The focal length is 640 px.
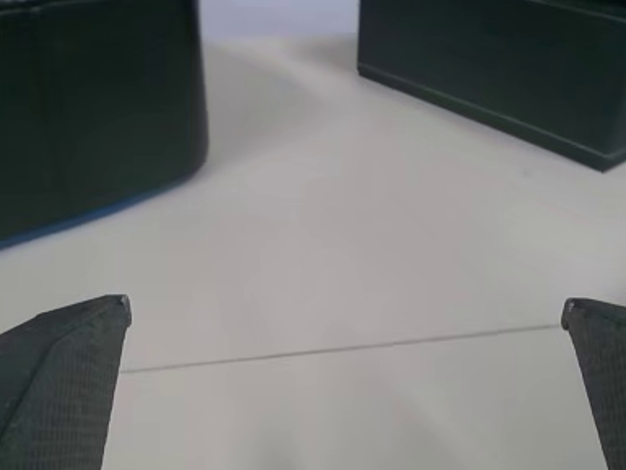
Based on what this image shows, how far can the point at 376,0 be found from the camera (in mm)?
424

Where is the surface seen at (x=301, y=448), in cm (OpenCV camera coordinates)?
(-0.3, 6.2, 18.3)

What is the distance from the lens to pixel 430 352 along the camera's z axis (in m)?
0.217

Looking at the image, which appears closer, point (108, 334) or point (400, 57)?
point (108, 334)

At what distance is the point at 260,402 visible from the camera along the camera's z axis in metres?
0.198

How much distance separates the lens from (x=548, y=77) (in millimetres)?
347

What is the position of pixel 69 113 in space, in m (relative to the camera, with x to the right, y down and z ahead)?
(-0.101, -0.051, 0.265)

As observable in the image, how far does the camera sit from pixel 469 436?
18.6cm

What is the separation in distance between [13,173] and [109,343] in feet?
0.650

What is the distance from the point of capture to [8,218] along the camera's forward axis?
0.886ft

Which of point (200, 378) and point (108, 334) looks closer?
point (108, 334)

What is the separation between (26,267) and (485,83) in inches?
10.59

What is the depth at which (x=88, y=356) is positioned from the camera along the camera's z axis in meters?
0.083

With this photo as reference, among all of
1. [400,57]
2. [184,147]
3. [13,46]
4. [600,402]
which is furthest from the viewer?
[400,57]

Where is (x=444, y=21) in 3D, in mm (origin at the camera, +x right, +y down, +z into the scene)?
(78, -126, 388)

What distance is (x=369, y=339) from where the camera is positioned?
0.733ft

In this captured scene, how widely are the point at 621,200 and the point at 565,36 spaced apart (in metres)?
0.088

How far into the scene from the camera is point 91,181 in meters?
0.286

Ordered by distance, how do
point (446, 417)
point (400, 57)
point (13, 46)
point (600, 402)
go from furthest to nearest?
point (400, 57), point (13, 46), point (446, 417), point (600, 402)

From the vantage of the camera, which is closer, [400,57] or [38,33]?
[38,33]

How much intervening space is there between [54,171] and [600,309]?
23.7 cm

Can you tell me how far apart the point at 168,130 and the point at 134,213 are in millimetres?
42
